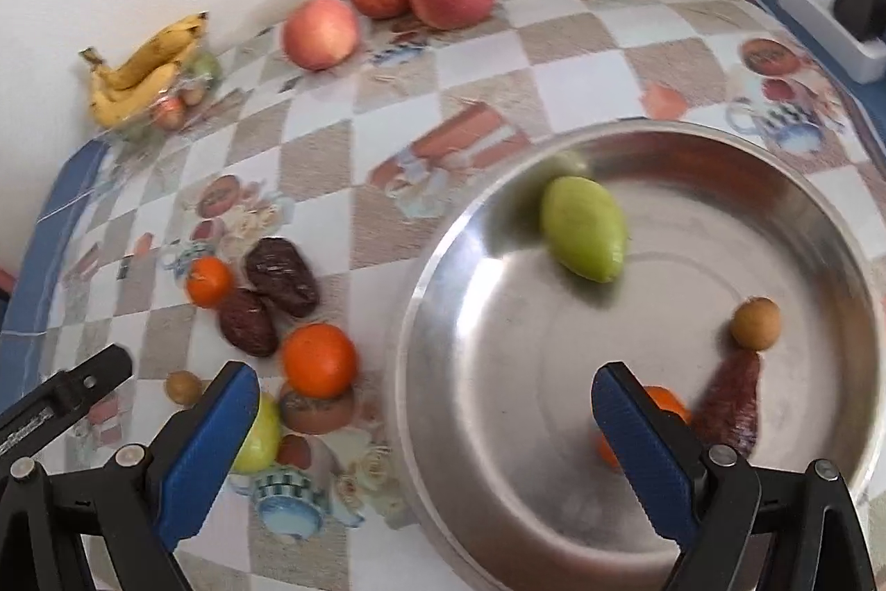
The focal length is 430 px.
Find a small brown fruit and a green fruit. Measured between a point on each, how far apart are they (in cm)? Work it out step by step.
Small brown fruit: pixel (756, 323), depth: about 13.8 cm
Green fruit: pixel (582, 238), depth: about 17.8 cm
Difference across the image: about 8.0 cm
Depth difference = 17.8 - 13.8 = 4.0 cm
Distance = sqrt(difference across the image^2 + depth difference^2) = sqrt(8.0^2 + 4.0^2) = 8.9 cm
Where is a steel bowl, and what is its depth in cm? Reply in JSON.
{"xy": [564, 569], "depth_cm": 13.0}
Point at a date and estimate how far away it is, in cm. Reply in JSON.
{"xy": [730, 406], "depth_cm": 12.6}
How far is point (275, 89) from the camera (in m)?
0.385
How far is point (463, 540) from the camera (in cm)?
13.6
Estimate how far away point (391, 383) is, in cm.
17.5
